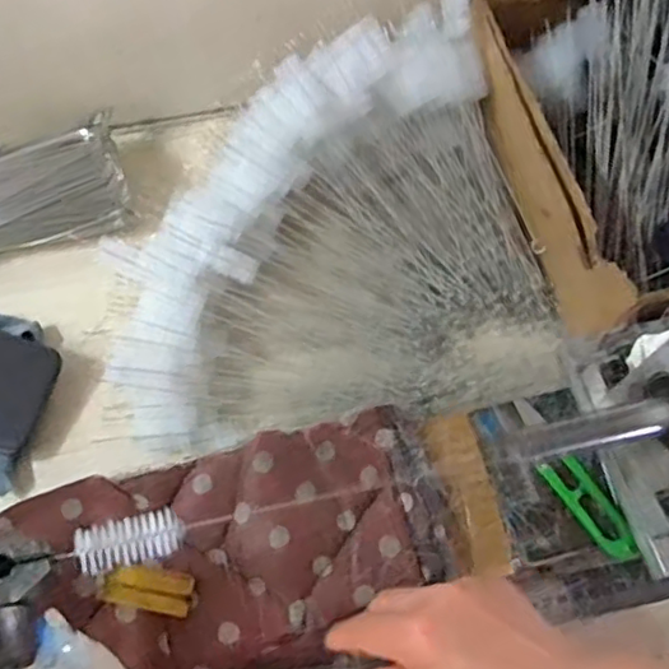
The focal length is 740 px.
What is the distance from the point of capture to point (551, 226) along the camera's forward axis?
1.768 feet

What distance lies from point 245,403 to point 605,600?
266 mm

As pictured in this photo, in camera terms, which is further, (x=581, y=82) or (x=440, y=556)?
(x=581, y=82)

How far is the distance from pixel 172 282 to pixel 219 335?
0.049 metres

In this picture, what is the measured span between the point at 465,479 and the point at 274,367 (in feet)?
0.489

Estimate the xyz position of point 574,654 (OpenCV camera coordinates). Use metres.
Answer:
(0.112, 0.151, 0.348)

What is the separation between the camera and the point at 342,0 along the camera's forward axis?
55.3cm

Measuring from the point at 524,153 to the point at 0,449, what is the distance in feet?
1.382

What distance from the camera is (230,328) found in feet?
1.670

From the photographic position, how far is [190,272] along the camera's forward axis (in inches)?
19.84

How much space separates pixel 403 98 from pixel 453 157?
0.056 m

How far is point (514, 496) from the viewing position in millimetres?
454

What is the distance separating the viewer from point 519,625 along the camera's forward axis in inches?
13.97

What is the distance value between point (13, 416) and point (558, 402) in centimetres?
35.8

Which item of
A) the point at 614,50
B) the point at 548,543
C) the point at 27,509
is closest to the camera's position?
the point at 27,509

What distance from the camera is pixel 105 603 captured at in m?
0.386

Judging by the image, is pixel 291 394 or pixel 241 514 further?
pixel 291 394

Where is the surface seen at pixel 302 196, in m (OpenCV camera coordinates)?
(-0.025, -0.099, 0.544)

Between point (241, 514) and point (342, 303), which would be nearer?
point (241, 514)

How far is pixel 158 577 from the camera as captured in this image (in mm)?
392

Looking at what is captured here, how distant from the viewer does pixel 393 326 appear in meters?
0.541

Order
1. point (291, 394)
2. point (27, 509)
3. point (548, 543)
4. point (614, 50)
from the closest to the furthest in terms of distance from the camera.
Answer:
point (27, 509), point (548, 543), point (291, 394), point (614, 50)

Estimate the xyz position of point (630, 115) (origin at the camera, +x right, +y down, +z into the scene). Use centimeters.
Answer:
(21.0, -15.6, 55.8)
